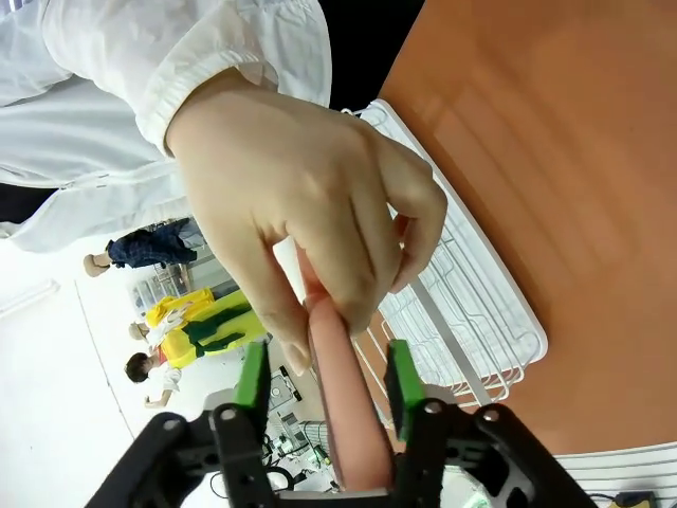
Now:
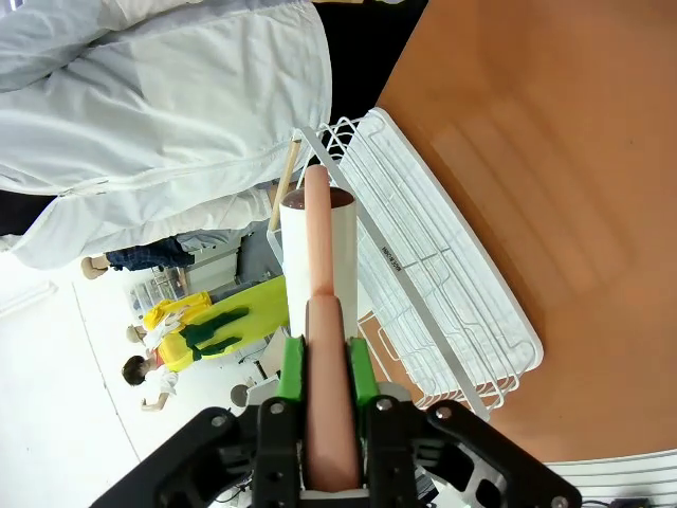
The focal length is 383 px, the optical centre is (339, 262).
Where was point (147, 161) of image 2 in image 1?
[147, 155]
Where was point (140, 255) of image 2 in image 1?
[142, 252]
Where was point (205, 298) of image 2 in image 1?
[208, 295]
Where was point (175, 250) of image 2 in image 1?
[177, 246]
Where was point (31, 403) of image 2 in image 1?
[34, 402]
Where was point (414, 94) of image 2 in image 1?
[415, 85]
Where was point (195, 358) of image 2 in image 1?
[198, 354]
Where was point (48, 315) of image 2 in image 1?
[50, 314]
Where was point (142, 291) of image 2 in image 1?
[144, 288]
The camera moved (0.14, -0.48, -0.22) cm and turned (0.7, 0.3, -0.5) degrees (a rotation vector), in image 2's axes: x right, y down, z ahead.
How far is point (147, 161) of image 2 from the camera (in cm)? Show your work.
In image 1: (147, 155)
Lens distortion: too large to triangulate
Estimated depth ~ 49.0 cm
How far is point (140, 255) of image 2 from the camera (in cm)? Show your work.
In image 1: (142, 252)
Lens distortion: too large to triangulate
Estimated depth ~ 224.1 cm
